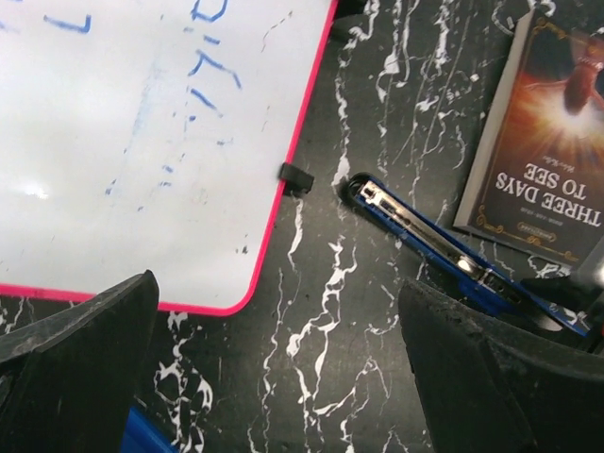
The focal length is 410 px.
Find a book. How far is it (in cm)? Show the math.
Pixel: (557, 153)
Edge pixels: (526, 251), (596, 37)
Size in the image = √((596 - 526)² + (251 - 37)²) = 225 px
Actual size ≈ 21.0 cm
Distance from the camera = focal length · actual size / size in the image = 410 · 21.0 / 225 = 38.3 cm
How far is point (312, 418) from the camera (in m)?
0.36
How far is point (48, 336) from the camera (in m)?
0.09
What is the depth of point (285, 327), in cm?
36.5
